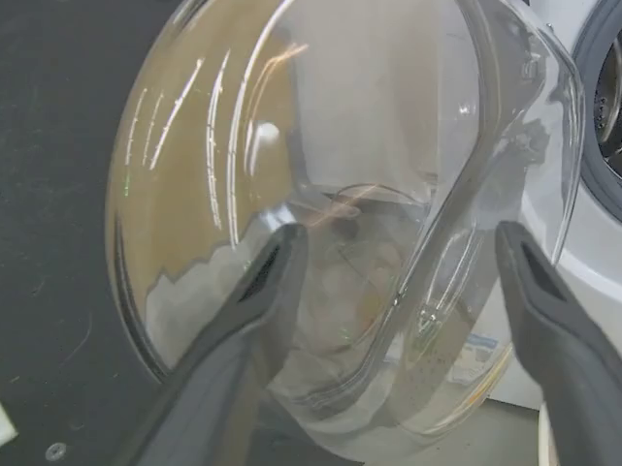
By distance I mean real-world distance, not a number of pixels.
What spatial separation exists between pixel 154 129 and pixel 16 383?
108 millimetres

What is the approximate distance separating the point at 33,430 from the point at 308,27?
196mm

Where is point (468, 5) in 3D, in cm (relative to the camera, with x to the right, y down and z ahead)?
(7.7, -11.4, 22.2)

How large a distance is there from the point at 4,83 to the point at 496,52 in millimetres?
205

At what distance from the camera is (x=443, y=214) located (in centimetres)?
21.9

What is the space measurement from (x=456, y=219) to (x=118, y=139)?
0.14 metres

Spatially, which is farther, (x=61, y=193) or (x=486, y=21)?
(x=486, y=21)

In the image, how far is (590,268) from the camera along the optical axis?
0.52 m

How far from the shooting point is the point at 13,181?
0.18 meters

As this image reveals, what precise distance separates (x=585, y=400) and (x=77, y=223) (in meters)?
0.19

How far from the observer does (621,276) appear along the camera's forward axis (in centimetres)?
50.3

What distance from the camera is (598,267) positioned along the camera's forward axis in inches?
20.21

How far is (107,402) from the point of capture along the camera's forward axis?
229 mm

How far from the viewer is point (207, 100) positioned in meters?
0.20

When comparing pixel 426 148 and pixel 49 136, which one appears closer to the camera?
pixel 49 136

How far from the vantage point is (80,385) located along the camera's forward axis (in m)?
0.22

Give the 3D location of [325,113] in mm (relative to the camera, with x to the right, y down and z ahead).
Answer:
(6, -51, 207)

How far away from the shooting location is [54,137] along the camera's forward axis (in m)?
0.18

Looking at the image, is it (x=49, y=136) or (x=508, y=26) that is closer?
(x=49, y=136)

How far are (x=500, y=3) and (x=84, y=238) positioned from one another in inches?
8.68

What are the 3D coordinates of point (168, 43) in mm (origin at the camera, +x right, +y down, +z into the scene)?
(-55, -74, 195)
